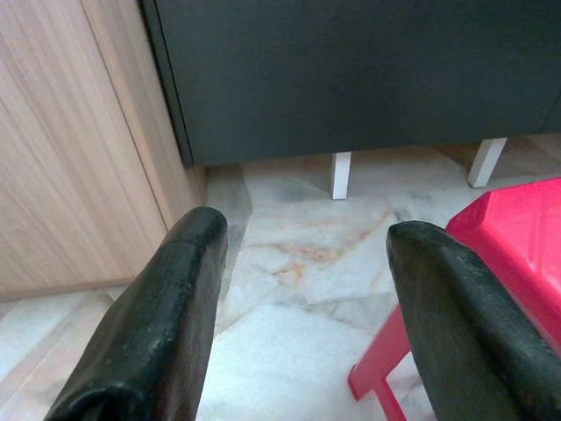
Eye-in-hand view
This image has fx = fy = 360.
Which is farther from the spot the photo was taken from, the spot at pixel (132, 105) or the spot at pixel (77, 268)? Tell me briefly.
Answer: The spot at pixel (77, 268) is deeper.
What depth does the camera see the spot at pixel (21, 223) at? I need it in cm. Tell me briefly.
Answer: It's roughly 55.3 cm from the lens.
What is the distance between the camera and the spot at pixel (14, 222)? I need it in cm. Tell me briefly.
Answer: 55.0 cm from the camera.
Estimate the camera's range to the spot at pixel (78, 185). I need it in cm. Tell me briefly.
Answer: It's 51.6 cm away.
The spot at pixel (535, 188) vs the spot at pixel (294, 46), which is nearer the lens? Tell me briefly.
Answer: I'd say the spot at pixel (535, 188).
